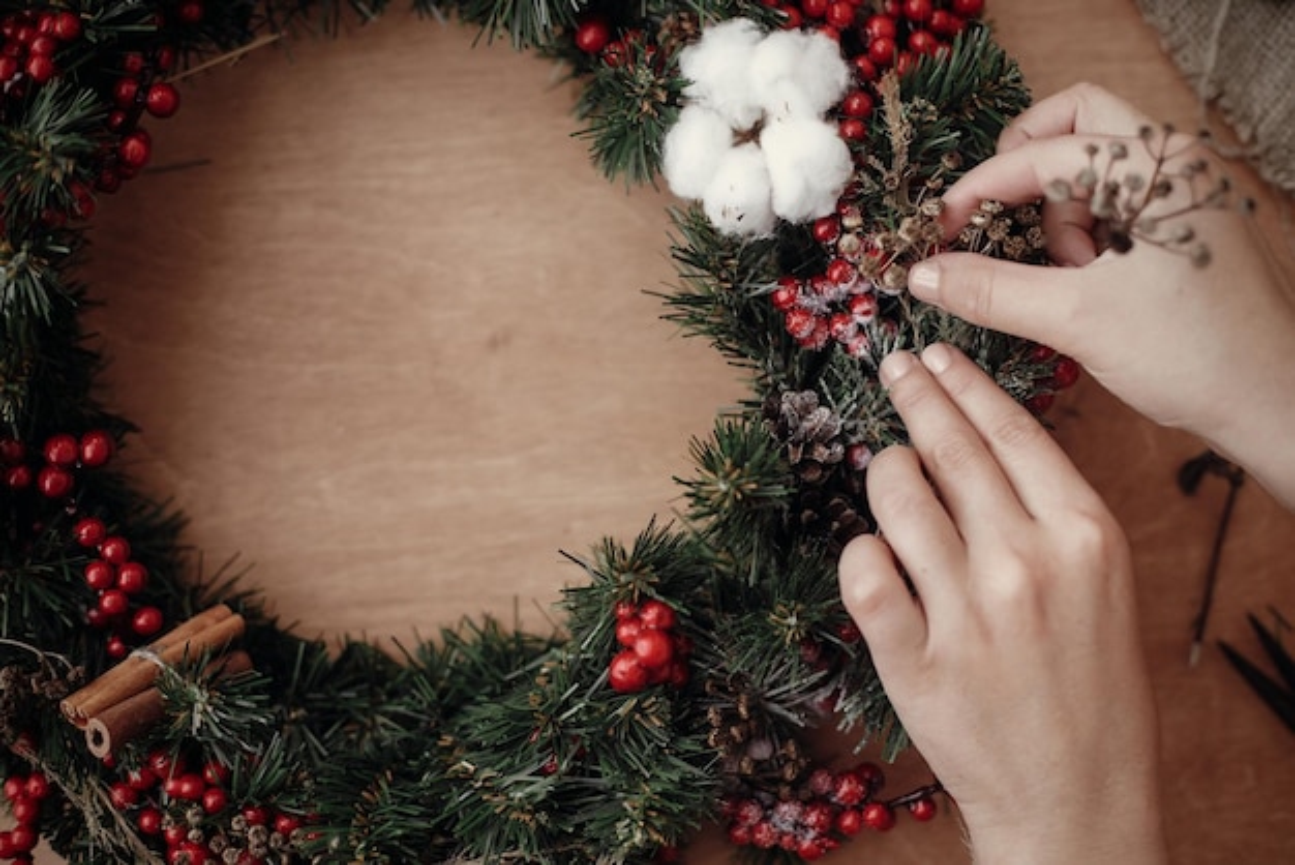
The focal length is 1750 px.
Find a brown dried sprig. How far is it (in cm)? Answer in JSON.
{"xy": [1149, 193], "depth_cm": 46.8}
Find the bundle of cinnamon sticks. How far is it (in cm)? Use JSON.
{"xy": [139, 673], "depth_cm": 56.5}
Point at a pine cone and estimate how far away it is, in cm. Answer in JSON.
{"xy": [807, 435], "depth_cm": 53.7}
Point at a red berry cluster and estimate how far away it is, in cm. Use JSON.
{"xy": [822, 812], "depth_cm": 56.9}
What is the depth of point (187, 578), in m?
0.628
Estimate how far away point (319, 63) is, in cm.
62.9
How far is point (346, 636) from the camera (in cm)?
62.0
